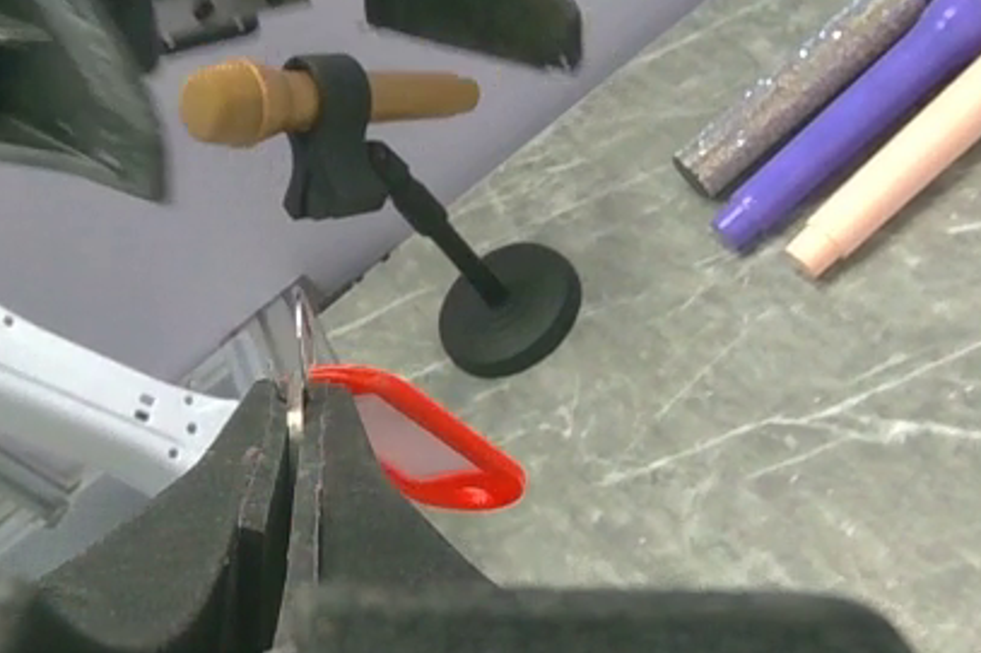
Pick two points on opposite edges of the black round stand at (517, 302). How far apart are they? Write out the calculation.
True span ≈ 10.8 cm
Edge pixels: (456, 364), (563, 257)
Apparent span = √((563 − 456)² + (364 − 257)²) = 151 px
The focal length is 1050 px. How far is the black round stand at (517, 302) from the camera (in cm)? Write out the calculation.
Distance = focal length × true span / apparent span = 1050 × 10.8 / 151 = 75.1 cm
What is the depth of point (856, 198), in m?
0.616
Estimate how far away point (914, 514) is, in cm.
52.1
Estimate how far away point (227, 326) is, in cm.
94.1
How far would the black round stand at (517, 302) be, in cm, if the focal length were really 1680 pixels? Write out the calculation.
Distance = focal length × true span / apparent span = 1680 × 10.8 / 151 = 120.2 cm
